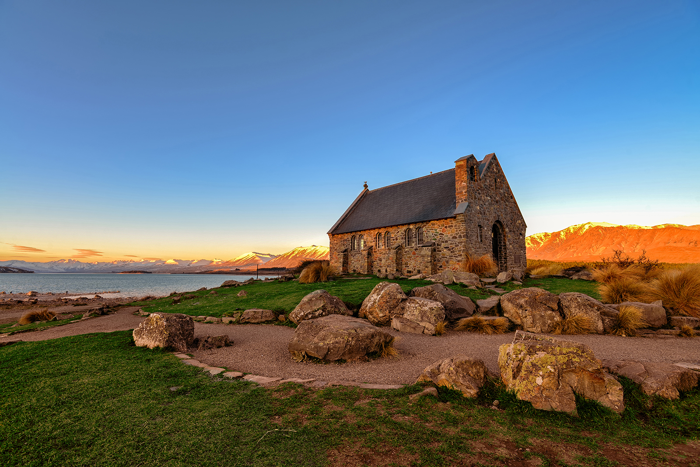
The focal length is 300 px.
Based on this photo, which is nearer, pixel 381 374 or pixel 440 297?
pixel 381 374

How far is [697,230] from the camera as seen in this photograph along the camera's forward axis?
7212cm

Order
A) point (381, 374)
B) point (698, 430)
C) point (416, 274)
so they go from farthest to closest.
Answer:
1. point (416, 274)
2. point (381, 374)
3. point (698, 430)

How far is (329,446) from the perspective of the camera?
339 cm

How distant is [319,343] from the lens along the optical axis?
6969 millimetres

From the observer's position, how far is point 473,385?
4703 mm

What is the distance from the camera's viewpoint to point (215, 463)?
304 centimetres

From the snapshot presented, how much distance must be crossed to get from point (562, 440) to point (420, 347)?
4.54m

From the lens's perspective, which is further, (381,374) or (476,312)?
(476,312)

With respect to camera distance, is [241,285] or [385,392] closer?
[385,392]

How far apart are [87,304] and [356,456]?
3206 centimetres

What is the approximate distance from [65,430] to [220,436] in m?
1.91

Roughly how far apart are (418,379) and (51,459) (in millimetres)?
4868

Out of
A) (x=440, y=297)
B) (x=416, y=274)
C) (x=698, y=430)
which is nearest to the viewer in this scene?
(x=698, y=430)

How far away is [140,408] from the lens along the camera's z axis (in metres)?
4.25

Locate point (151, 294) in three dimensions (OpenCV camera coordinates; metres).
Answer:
(-25.42, 7.88, 38.41)

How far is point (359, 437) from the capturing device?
359 cm

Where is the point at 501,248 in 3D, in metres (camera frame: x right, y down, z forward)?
(13.48, 1.31, 26.73)

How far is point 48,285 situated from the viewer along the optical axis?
63.0m

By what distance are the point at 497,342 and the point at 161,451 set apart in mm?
7942

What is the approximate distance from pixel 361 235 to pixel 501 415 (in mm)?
26747

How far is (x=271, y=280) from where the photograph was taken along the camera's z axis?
2848 centimetres

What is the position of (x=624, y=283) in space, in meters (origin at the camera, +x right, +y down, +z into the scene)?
(9.90, 1.81, 10.81)
